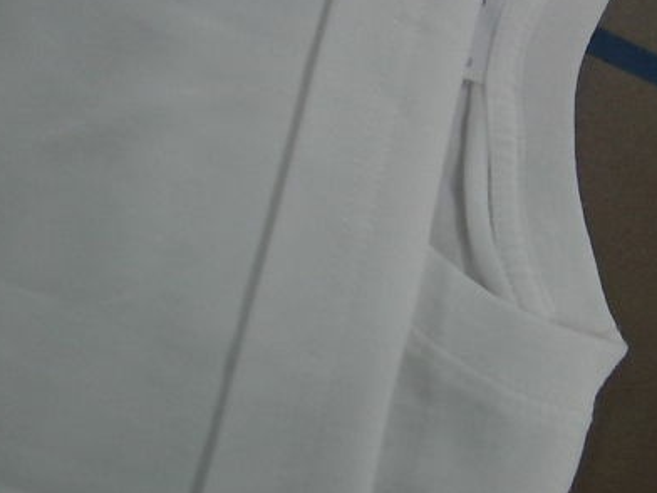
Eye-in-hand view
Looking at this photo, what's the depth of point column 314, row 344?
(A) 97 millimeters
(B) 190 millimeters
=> B
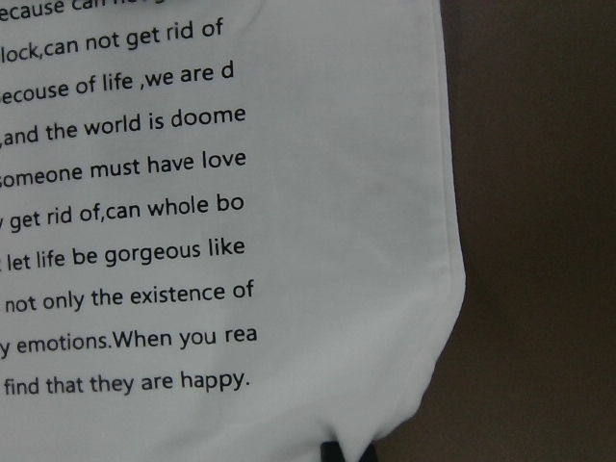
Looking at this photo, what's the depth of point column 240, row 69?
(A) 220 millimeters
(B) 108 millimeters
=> A
